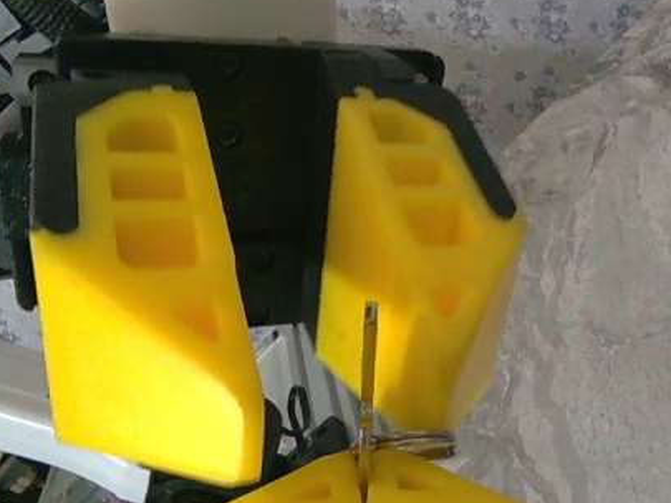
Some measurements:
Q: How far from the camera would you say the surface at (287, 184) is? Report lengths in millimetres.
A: 141 mm
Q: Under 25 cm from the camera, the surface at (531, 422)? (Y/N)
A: N
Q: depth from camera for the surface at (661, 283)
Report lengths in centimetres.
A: 37.8 cm
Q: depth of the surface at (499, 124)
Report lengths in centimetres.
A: 66.5 cm
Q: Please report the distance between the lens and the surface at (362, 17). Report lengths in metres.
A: 0.601 m
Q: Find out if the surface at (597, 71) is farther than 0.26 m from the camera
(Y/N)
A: Y
